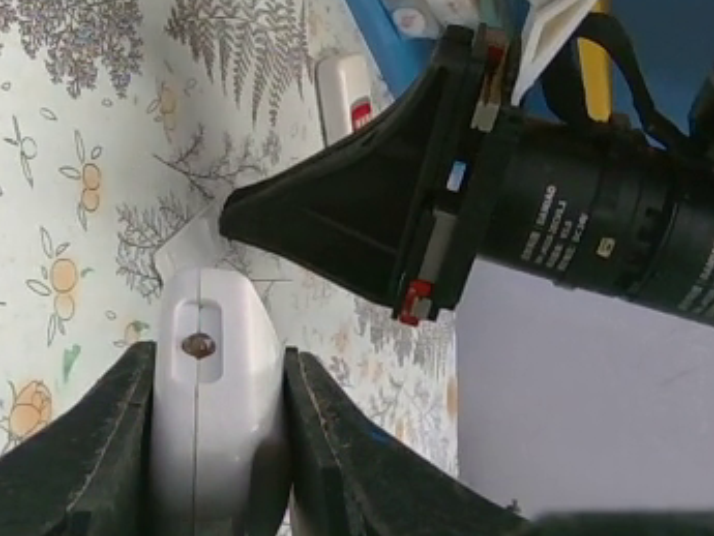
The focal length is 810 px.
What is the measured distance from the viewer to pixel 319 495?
8.7cm

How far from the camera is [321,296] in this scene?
46.3 centimetres

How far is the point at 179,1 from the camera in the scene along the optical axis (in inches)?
12.67

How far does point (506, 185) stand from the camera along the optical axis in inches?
11.33

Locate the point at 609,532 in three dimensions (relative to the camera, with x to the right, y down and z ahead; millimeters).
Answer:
(10, 11, 35)

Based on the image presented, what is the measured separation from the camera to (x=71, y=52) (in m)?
0.255

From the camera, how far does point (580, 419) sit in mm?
803

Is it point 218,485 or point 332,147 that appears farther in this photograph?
point 332,147

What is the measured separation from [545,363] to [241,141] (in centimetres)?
52.2

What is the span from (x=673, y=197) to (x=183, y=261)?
177 millimetres

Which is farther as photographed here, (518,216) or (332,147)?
(332,147)

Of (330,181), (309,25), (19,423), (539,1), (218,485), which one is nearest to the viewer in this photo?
(218,485)

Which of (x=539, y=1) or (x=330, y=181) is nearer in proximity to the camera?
(x=539, y=1)

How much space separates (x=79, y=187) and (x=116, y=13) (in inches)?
2.69

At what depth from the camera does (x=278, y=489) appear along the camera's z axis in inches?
4.70

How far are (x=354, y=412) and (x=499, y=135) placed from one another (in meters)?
0.177

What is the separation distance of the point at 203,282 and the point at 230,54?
0.256 m

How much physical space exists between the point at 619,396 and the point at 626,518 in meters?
0.799

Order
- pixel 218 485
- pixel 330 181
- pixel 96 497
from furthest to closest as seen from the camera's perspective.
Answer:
pixel 330 181 → pixel 218 485 → pixel 96 497

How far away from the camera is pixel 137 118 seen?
29.0 centimetres

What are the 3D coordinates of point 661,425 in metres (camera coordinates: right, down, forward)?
(0.272, 0.143, 0.782)

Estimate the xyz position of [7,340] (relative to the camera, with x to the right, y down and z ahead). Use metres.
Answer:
(-0.101, 0.021, 0.222)

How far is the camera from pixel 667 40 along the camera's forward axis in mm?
690
